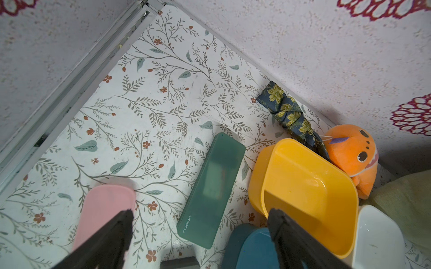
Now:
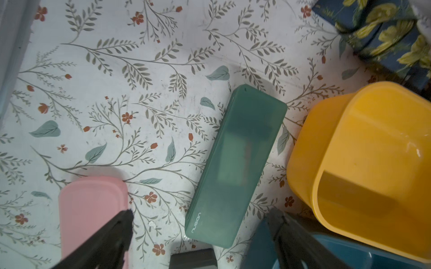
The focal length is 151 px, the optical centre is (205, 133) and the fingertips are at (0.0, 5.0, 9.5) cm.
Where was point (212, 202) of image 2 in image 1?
[198, 210]
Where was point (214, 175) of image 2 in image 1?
[201, 189]
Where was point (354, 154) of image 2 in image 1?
[288, 183]
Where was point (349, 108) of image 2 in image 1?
[275, 150]
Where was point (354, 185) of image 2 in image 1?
[292, 206]
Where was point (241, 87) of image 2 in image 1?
[220, 133]
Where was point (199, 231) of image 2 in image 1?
[188, 232]
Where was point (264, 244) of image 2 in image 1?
[235, 253]
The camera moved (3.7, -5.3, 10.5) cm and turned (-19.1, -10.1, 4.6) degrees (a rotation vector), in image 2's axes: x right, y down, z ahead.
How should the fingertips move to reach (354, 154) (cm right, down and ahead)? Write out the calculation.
In image 1: (288, 183)
Lens distortion: small
Without the rotation = (288, 183) rotated by (19.1, 10.1, -4.6) degrees = (324, 125)
Parallax in x = 324 - 354 = -30 px
Pixels from centre = 324 - 205 = 119 px
Depth = (focal length * move right - pixels from centre * move ahead) / parallax = (151 * 3.7 - 119 * 10.5) / (-30) = (558.7 - 1249.5) / (-30) = -690.8 / (-30) = 23.0 cm
Right of the camera ≈ 22.9 cm
Down from the camera ≈ 3.0 cm
Offset = (right, down, depth) - fingertips = (22.9, 3.0, 23.0) - (0.0, 5.0, 9.5) = (22.9, -2.0, 13.5) cm
Would closing now pinch that exact spot? no
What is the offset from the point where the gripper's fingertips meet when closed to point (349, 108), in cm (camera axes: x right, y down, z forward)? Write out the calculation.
In image 1: (275, 150)
Lens distortion: small
Without the rotation = (275, 150) rotated by (19.1, 10.1, -4.6) degrees = (312, 90)
Parallax in x = 312 - 349 = -37 px
Pixels from centre = 312 - 205 = 107 px
Depth = (focal length * move right - pixels from centre * move ahead) / parallax = (151 * 3.7 - 107 * 10.5) / (-37) = (558.7 - 1123.5) / (-37) = -564.8 / (-37) = 15.3 cm
Right of the camera ≈ 14.7 cm
Down from the camera ≈ -2.3 cm
Offset = (right, down, depth) - fingertips = (14.7, -2.3, 15.3) - (0.0, 5.0, 9.5) = (14.7, -7.3, 5.8) cm
Would closing now pinch that exact spot? no
